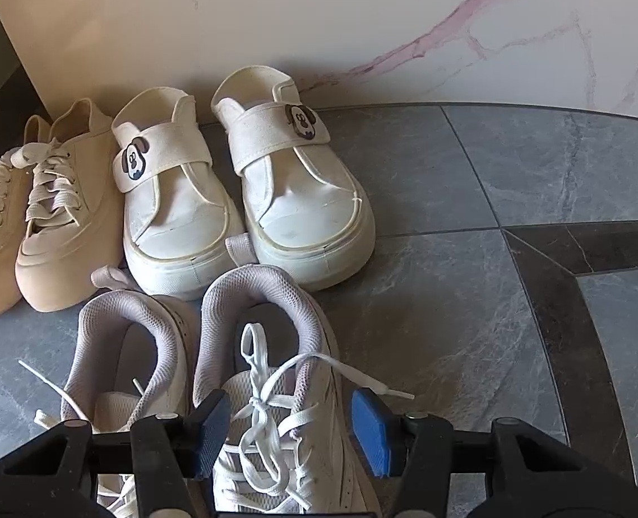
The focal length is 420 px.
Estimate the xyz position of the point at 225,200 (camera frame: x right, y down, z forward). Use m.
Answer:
(-0.077, -0.049, 0.339)

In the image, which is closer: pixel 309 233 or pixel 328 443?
pixel 328 443

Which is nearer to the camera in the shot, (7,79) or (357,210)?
(357,210)

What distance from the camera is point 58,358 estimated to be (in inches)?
11.99

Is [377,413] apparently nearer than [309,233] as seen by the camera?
Yes

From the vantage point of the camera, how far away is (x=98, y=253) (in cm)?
32.4

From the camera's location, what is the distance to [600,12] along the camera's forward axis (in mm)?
353

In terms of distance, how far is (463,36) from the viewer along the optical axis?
15.77 inches

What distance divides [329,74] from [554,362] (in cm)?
36.1

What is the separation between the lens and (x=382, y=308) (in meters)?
0.316

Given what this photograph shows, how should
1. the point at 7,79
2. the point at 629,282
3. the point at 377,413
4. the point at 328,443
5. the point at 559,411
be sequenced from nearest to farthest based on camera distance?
the point at 377,413
the point at 328,443
the point at 559,411
the point at 629,282
the point at 7,79

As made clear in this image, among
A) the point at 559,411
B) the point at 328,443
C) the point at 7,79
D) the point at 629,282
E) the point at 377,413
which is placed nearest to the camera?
the point at 377,413

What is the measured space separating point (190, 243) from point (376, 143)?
231 mm

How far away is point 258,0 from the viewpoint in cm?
35.8

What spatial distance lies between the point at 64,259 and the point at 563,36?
575 millimetres

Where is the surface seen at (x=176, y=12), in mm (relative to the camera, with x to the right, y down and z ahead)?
(-136, -252, 353)

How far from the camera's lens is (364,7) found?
37.3cm

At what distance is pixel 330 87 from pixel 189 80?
15.6cm

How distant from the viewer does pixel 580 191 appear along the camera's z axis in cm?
38.6

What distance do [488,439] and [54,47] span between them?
500 millimetres

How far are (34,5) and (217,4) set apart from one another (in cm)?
19.9

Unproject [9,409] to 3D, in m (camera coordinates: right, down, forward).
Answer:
(-0.269, 0.125, 0.277)

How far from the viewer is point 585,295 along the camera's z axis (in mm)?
313
